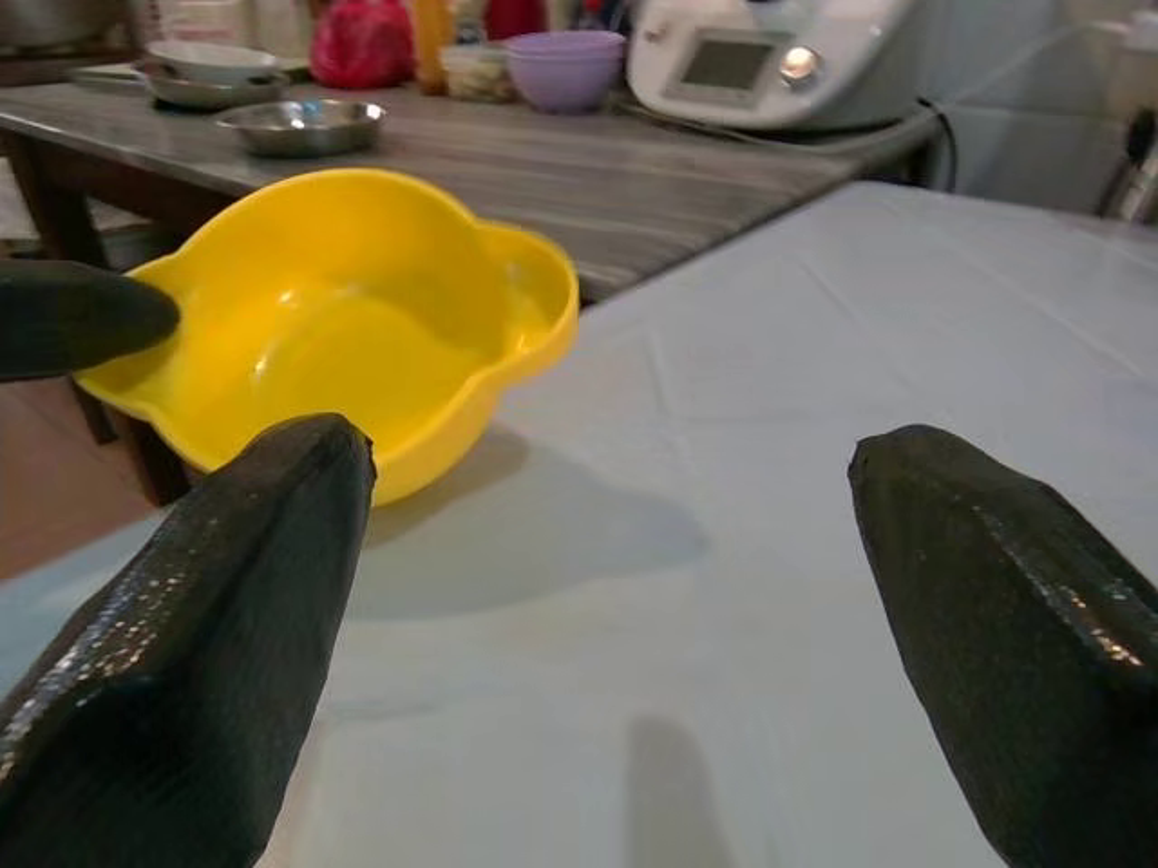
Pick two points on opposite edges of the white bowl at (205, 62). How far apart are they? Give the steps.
Physical span ≈ 14.4 cm
Endpoints: (153, 57), (277, 70)
Span in pixels = √((277 − 153)² + (70 − 57)²) = 125 px
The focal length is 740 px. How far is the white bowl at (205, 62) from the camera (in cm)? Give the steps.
Depth = focal length × physical span / span in pixels = 740 × 14.4 / 125 = 85.2 cm
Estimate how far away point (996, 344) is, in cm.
35.6
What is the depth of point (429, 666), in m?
0.19
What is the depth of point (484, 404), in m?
0.20
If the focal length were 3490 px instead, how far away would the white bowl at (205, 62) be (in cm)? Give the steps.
Depth = focal length × physical span / span in pixels = 3490 × 14.4 / 125 = 402.0 cm
